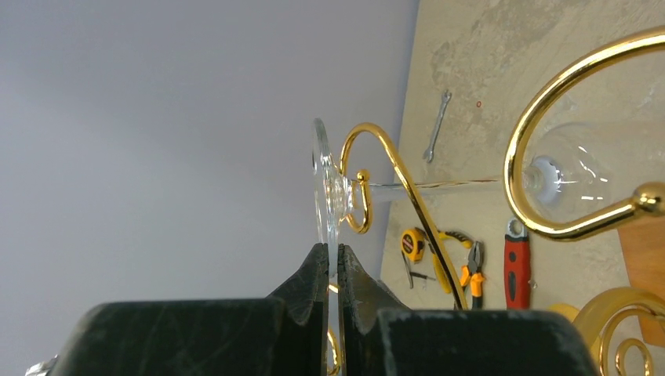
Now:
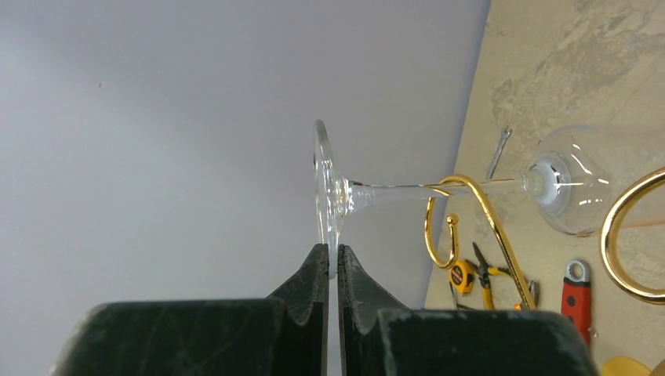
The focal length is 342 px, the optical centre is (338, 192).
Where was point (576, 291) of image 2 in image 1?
[517, 246]
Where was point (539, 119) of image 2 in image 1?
[476, 80]
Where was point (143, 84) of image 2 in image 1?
[41, 58]
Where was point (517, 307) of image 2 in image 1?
[465, 268]
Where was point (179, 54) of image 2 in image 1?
[82, 22]
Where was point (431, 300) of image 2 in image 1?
[386, 271]
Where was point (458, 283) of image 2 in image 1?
[409, 251]
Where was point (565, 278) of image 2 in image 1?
[506, 235]
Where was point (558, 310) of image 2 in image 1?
[502, 267]
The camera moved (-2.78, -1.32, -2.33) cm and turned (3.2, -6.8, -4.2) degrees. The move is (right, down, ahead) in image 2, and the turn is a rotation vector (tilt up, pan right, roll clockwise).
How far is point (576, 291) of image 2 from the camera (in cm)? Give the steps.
Match in image 1: (517, 246)
Lens distortion: small
With the camera's turn undone = (517, 246) rotated by (-3.2, 6.8, 4.2) degrees = (569, 286)
Parallax in x = 569 - 576 = -7 px, too small to triangulate
Depth ≈ 44.5 cm
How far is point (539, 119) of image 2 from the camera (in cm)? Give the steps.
Match in image 1: (476, 80)
Lens distortion: small
With the camera's turn undone = (476, 80) rotated by (-3.2, 6.8, 4.2) degrees = (531, 107)
Parallax in y = 107 - 119 = -12 px
Pixels from centre = 107 - 192 = -85 px
Depth = (focal length · move down - pixels from centre · move ahead) / parallax = (342 · (-1.32) - (-85) · (-2.33)) / (-12) = (-451.44 - 198.05) / (-12) = -649.49 / (-12) = 54.1 cm
